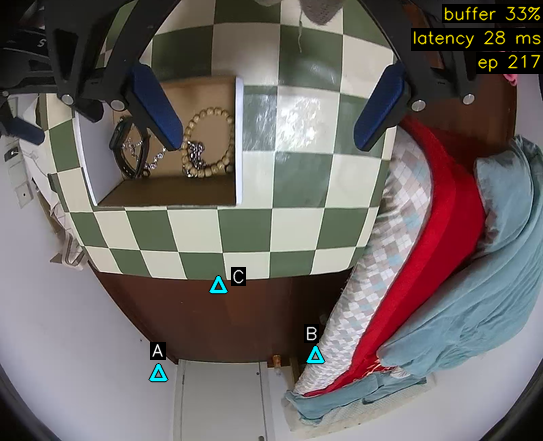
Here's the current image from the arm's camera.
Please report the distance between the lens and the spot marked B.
Measured from the camera, the spot marked B is 74.8 cm away.
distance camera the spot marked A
By my estimate, the spot marked A is 121.4 cm from the camera.
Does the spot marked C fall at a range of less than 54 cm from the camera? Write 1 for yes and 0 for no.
0
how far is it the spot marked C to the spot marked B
As the crow flies, the spot marked C to the spot marked B is 59.8 cm.
